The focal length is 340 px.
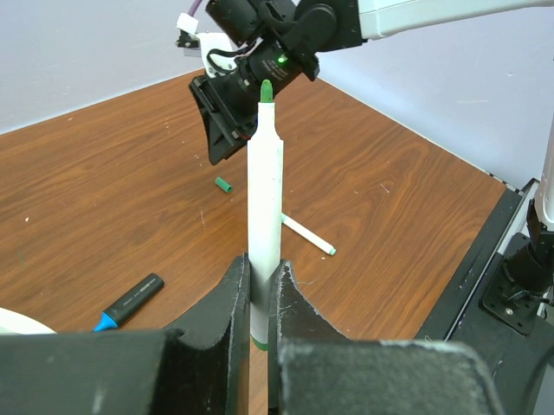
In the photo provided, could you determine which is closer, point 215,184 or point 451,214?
point 215,184

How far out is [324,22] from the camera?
0.318 metres

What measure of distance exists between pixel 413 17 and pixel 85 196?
493mm

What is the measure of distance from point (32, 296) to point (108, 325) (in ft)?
0.352

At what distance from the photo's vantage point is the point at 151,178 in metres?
0.555

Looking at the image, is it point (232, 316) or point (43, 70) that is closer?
point (232, 316)

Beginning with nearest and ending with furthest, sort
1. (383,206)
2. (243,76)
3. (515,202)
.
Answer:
1. (243,76)
2. (383,206)
3. (515,202)

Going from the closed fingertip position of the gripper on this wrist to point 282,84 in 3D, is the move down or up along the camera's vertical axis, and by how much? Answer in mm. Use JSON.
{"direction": "up", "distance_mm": 171}

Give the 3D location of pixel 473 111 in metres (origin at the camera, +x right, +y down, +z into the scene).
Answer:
(0.415, -0.214, 0.728)

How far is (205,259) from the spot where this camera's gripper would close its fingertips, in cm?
34.1

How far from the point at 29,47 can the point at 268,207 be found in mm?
628

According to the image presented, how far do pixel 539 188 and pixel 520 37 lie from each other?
357 mm

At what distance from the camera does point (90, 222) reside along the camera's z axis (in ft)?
1.579

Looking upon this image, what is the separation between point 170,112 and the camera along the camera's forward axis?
0.680m

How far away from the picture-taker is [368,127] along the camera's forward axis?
2.488ft

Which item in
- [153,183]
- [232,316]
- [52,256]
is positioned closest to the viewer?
[232,316]

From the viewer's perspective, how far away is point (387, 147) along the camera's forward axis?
71.8cm

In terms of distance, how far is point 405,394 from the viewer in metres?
0.031

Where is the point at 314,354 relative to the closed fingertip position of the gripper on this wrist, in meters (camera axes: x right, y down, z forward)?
(0.012, -0.008, -0.109)

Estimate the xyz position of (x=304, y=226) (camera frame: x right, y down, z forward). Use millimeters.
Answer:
(35, 25, 539)

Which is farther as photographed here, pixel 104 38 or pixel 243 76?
pixel 104 38

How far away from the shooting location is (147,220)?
0.499 m

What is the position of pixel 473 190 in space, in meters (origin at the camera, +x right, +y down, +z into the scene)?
(0.383, -0.039, 0.670)

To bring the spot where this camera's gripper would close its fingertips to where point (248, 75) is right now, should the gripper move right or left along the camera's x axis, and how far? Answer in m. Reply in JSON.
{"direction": "left", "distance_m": 0.032}

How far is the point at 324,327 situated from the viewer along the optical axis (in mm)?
81

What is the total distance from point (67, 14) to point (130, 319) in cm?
50.2

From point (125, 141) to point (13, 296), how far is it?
0.310 meters
